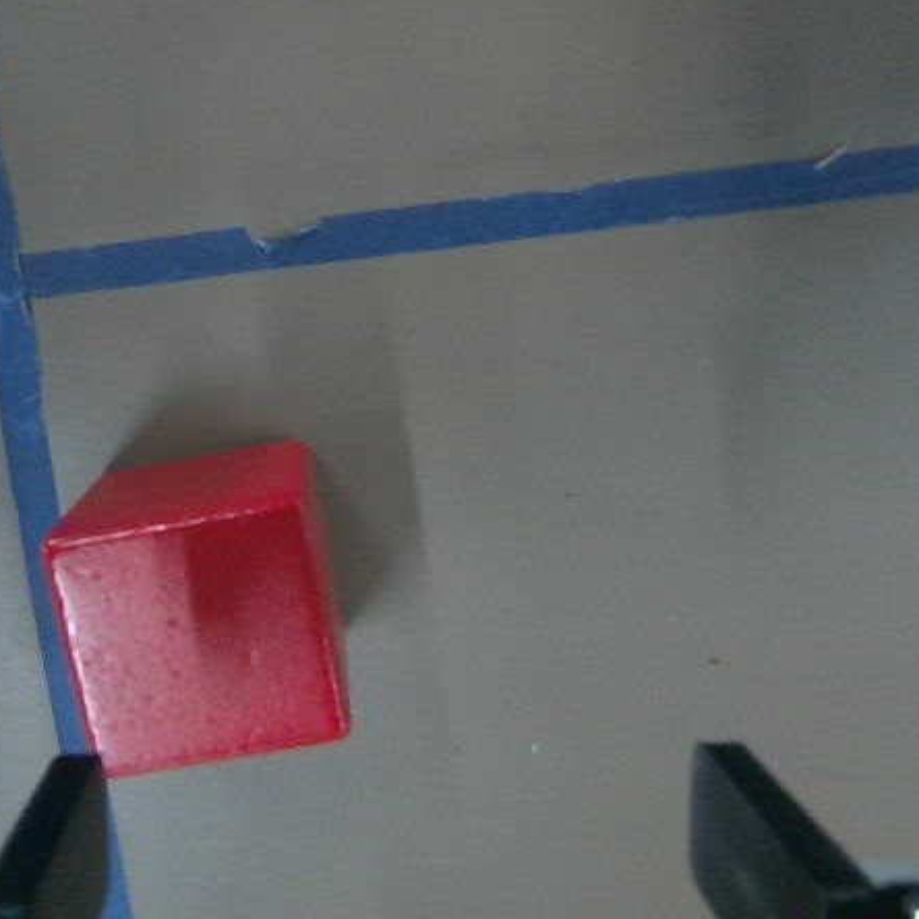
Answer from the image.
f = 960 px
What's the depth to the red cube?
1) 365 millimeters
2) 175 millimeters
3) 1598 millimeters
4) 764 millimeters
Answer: 2
